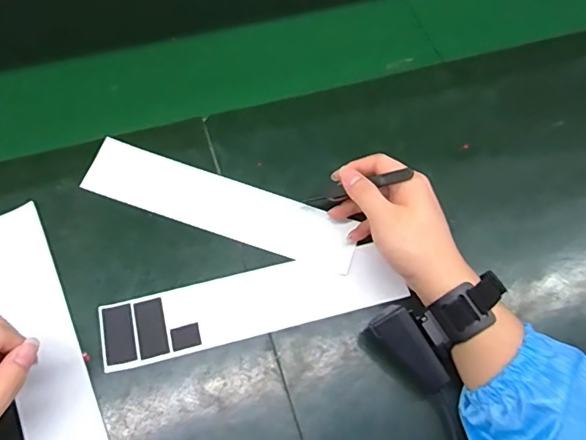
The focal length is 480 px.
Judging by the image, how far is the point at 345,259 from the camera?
17.49 inches

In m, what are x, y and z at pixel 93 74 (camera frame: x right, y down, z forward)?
(-0.222, -0.161, 0.533)

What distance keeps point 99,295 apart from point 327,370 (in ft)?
0.68

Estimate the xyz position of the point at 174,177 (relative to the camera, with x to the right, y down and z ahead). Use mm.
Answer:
(-116, -41, 473)

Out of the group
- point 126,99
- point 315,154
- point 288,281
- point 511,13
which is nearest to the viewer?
point 288,281

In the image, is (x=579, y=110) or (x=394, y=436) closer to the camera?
(x=394, y=436)

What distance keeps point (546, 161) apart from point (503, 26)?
206mm

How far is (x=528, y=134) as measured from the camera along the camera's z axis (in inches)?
20.38

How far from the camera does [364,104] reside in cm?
52.1

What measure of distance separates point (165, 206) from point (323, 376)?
21.6 cm

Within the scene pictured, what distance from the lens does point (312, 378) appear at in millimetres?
401

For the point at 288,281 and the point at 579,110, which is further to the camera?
the point at 579,110

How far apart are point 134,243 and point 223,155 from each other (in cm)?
12.3

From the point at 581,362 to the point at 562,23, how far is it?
0.46 metres

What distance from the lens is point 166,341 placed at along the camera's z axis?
408mm

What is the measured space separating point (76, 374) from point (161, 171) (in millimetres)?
198

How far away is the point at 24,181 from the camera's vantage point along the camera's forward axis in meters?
0.46

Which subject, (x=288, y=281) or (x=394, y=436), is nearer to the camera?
(x=394, y=436)

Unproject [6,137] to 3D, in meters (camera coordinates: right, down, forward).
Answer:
(-0.299, -0.086, 0.500)

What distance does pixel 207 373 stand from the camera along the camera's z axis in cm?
39.9

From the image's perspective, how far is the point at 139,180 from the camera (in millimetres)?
469

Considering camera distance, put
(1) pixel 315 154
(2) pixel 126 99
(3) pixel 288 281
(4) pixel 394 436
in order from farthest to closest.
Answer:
(2) pixel 126 99
(1) pixel 315 154
(3) pixel 288 281
(4) pixel 394 436

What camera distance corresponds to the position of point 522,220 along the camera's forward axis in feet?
1.59
